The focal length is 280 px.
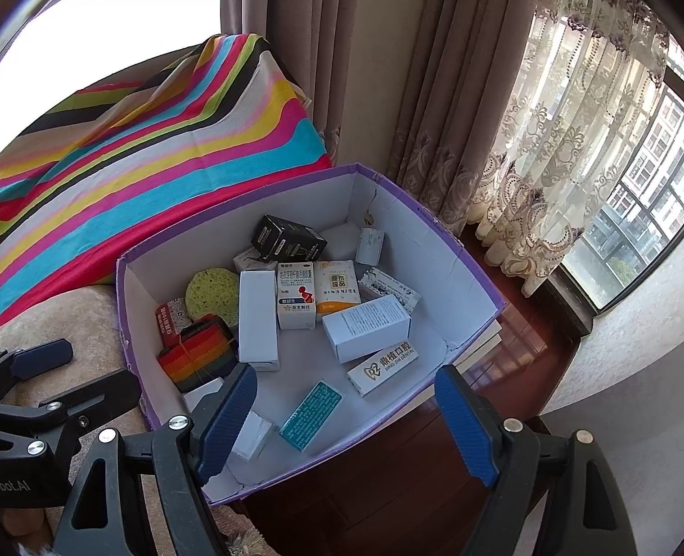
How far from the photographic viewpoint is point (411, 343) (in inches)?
12.36

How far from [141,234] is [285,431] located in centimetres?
24.0

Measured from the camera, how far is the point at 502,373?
800mm

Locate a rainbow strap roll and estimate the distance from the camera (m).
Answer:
[198, 354], 0.235 m

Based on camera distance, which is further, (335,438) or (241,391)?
(335,438)

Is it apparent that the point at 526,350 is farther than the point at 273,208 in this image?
Yes

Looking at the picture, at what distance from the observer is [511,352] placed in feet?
2.776

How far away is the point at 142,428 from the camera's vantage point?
0.126 metres

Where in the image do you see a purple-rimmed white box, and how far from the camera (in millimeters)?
(462, 250), 257 millimeters

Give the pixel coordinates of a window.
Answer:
(655, 169)

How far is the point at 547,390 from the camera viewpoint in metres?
0.751

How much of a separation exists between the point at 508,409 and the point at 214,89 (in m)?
1.186

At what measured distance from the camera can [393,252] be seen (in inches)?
13.77

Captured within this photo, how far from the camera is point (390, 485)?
606 millimetres

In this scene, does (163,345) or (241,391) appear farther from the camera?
(163,345)

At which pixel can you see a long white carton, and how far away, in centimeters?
(257,318), 23.8 centimeters

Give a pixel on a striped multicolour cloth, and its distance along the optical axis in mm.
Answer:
[146,128], 420 mm

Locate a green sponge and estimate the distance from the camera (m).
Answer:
(212, 294), 0.289 m

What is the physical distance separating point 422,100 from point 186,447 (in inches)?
39.26

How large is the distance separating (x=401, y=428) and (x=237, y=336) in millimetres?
640

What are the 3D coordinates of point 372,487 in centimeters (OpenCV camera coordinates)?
(8.3, 57.3, 60.1)

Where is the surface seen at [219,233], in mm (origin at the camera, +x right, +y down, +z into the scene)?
(-134, -50, 281)

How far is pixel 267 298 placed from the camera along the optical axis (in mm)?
247
